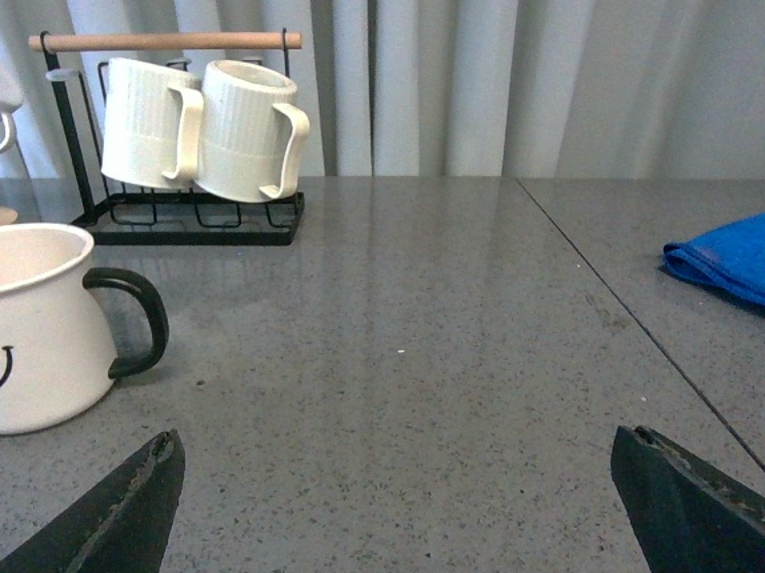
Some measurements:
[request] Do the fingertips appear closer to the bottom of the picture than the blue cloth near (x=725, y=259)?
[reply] yes
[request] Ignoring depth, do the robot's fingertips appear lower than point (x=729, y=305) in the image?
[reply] yes
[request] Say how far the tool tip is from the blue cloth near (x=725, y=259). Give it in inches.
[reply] 17.1
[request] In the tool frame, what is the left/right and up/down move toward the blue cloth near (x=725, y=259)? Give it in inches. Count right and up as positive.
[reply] [11.5, -3.7]
